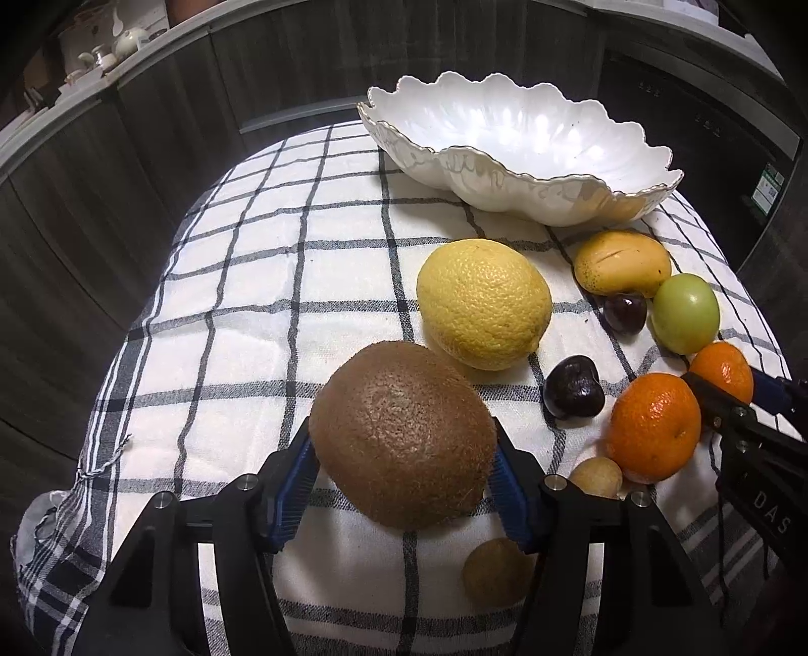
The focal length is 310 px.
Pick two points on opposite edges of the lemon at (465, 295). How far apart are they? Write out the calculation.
Actual size ≈ 5.7 cm
Endpoints: (418, 274), (544, 332)
Apparent size = √((544 - 418)² + (332 - 274)²) = 139 px
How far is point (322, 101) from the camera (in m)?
0.605
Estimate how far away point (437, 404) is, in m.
0.084
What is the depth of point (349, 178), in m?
0.248
